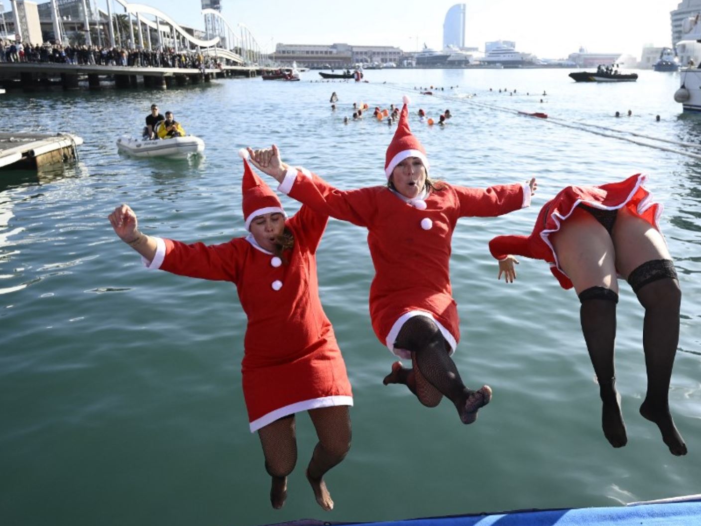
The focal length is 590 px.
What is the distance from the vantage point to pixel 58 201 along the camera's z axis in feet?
46.8

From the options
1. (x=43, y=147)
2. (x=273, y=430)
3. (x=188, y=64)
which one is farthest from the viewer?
(x=188, y=64)

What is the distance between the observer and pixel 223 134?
1096 inches

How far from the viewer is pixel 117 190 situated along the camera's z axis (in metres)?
15.7

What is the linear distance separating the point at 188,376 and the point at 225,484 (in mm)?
1839

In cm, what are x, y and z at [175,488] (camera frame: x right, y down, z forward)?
(-134, 173, 455)

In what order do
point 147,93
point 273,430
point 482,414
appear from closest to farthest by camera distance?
point 273,430 < point 482,414 < point 147,93

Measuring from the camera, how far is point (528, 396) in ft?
18.6

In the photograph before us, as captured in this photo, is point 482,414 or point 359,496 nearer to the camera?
point 359,496

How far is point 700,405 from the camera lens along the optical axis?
541cm

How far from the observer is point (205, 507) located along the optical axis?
437 cm

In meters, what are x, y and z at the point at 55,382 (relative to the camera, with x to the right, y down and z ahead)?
(-3.04, 1.23, 6.13)

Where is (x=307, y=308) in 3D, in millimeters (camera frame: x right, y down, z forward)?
(-292, 310, 4064)

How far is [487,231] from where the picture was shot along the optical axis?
11441 mm

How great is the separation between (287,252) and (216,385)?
2528 mm

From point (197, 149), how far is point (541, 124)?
19.7 m

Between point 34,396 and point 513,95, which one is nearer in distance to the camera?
point 34,396

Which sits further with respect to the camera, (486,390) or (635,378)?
(635,378)

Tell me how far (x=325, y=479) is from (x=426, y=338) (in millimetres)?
1626

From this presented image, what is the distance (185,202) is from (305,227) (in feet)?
35.3

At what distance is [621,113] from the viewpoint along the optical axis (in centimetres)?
3967

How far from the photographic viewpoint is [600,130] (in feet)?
95.6

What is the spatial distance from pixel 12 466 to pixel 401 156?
4.01 meters
